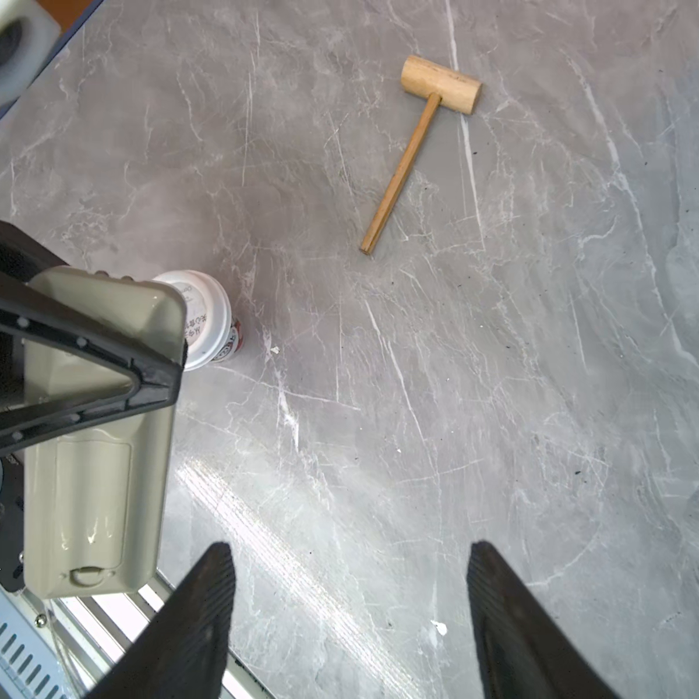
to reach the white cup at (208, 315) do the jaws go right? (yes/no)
no

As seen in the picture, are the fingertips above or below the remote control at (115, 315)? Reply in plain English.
The fingertips appear below the remote control at (115, 315) in the picture.

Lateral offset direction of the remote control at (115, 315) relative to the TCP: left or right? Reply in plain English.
To bring the tool in line with the remote control at (115, 315), nudge it left.

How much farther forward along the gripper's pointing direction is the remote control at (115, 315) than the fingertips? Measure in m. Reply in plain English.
Projected onto the approach axis, the distance from the fingertips to the remote control at (115, 315) comes to 0.06 m.

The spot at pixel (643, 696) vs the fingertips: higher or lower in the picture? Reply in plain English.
The spot at pixel (643, 696) is lower in the picture.

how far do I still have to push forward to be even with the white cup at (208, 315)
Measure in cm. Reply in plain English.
The forward distance from the fingertips along the gripper's pointing direction to the white cup at (208, 315) is 20 cm.

